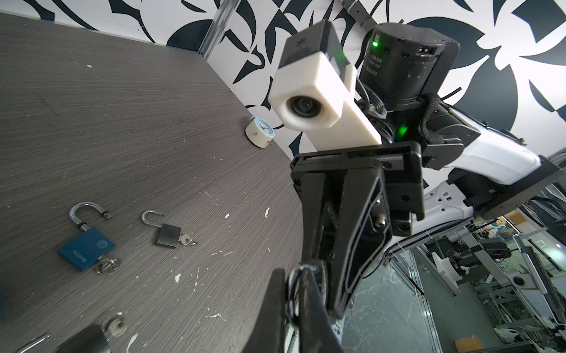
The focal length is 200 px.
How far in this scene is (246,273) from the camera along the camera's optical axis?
14.42 inches

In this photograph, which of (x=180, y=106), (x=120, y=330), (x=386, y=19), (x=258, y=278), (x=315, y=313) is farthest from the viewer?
(x=386, y=19)

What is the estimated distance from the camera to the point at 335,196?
0.507 ft

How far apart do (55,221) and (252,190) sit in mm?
325

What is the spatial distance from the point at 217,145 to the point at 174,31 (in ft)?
1.387

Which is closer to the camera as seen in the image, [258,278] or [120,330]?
[120,330]

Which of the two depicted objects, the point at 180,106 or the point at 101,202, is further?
the point at 180,106

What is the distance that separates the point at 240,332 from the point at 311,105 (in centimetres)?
34.5

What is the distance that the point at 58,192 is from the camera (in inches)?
10.09

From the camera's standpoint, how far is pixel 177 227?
1.046ft

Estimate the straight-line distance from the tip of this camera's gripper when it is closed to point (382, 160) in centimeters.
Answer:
9.7

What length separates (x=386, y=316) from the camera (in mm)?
567

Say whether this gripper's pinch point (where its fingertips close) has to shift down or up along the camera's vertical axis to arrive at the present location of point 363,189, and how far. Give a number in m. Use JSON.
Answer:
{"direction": "up", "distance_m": 0.039}

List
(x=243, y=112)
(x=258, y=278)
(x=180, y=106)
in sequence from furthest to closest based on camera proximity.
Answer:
(x=243, y=112), (x=180, y=106), (x=258, y=278)

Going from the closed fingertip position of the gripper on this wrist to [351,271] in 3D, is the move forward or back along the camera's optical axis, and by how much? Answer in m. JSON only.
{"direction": "forward", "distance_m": 0.030}

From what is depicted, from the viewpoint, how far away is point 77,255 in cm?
22.7

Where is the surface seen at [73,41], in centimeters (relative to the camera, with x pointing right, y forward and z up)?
(-43.8, 39.9, 23.9)

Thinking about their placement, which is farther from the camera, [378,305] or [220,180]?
[378,305]

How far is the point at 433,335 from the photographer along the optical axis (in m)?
0.688

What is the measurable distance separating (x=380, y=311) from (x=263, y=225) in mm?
424

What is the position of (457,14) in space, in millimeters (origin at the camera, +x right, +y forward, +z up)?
(436, 515, 377)

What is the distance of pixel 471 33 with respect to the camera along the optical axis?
0.516 m

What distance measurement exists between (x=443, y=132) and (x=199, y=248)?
1.242 ft

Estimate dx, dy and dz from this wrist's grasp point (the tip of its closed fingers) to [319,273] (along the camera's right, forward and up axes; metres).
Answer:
(0.017, 0.014, -0.003)

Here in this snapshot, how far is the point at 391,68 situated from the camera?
0.539 feet

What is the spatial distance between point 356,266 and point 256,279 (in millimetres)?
299

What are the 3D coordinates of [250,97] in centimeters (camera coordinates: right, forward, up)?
(-15.8, 79.1, 26.5)
